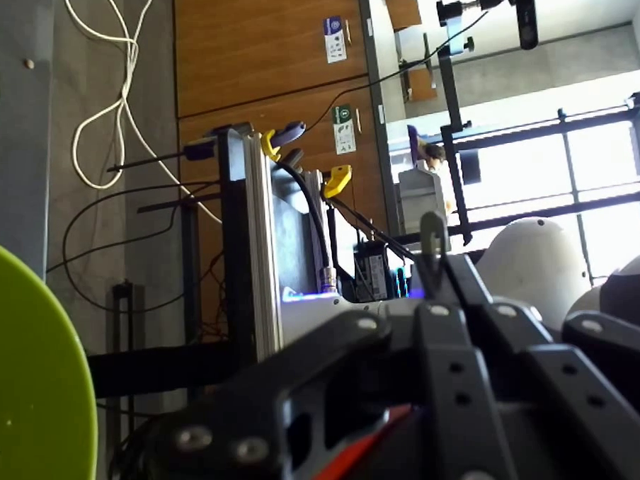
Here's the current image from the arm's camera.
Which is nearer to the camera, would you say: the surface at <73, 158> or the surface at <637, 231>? surface at <73, 158>
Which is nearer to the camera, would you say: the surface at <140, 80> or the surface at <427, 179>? surface at <427, 179>
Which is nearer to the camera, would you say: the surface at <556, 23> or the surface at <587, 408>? surface at <587, 408>
